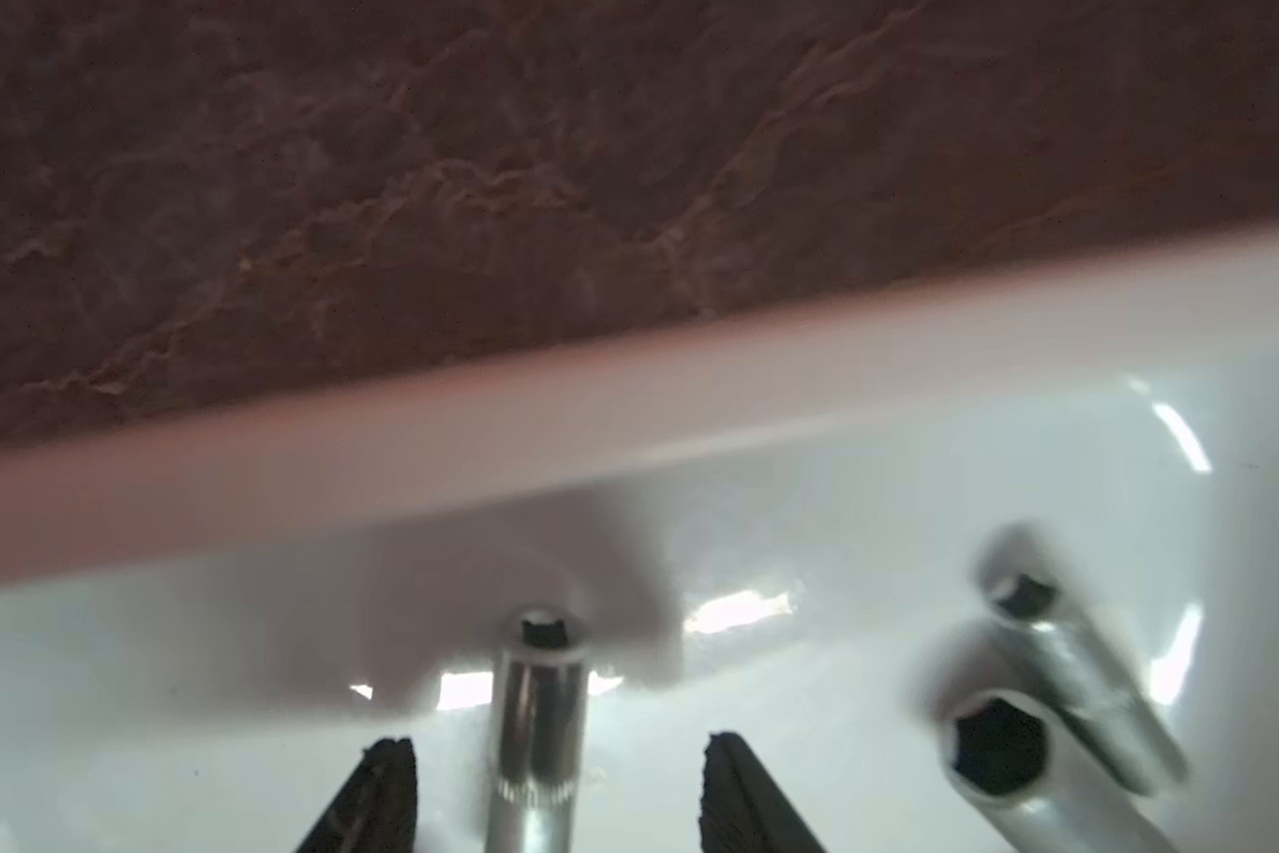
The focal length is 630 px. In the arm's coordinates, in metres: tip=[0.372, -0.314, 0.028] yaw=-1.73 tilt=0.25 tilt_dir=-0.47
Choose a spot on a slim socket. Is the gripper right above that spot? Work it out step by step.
Slim socket: at (541, 678)
Where the gripper would land: (558, 766)
Offset right in the image ≈ -0.002 m
Offset up in the image ≈ 0.013 m
Image right, in the arm's axes = (cos(yaw), sin(yaw)) = (cos(-1.73), sin(-1.73)) = (-0.159, -0.987)
Image up, in the arm's axes = (-sin(yaw), cos(yaw)) = (0.987, -0.159)
Move = offset right · image right + offset up · image up = -0.002 · (-0.159, -0.987) + 0.013 · (0.987, -0.159) = (0.013, 0.000) m
New position = tip + move = (0.372, -0.314) + (0.013, 0.000) = (0.385, -0.314) m
Length of the move = √(0.013² + 0.000²) = 0.013 m
Lined up (within 0.02 m)? 0.013 < 0.02, so yes
